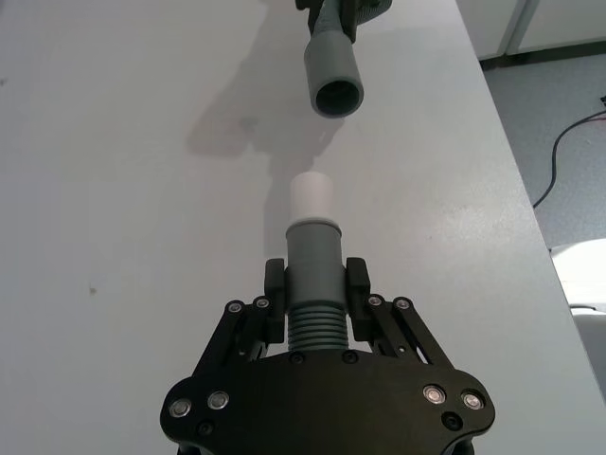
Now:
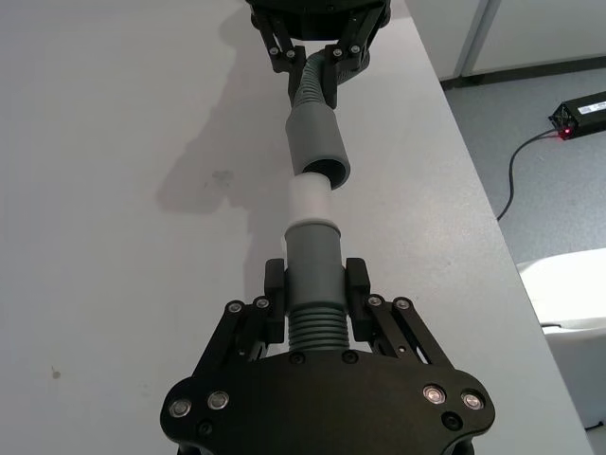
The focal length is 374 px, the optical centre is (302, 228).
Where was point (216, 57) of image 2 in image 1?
[248, 14]
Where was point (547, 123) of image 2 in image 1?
[599, 105]
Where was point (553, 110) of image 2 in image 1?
[604, 91]
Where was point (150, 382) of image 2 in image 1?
[174, 303]
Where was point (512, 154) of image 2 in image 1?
[557, 137]
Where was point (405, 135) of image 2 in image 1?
[430, 85]
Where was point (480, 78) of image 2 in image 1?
[526, 56]
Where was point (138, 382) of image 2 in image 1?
[163, 302]
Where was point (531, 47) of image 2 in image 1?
[586, 22]
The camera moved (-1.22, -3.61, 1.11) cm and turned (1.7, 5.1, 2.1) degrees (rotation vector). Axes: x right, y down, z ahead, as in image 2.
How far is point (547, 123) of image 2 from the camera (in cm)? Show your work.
Match in image 1: (599, 105)
Lens distortion: small
Without the rotation = (599, 105) rotated by (-1.7, -5.1, -2.1) degrees = (542, 115)
Disparity in y = 115 - 123 = -8 px, too small to triangulate
Depth by eye ≈ 133.0 cm
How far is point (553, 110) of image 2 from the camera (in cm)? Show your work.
Match in image 1: (604, 91)
Lens distortion: small
Without the rotation = (604, 91) rotated by (-1.7, -5.1, -2.1) degrees = (545, 102)
Disparity in x = 545 - 553 = -8 px, too small to triangulate
Depth by eye ≈ 135.9 cm
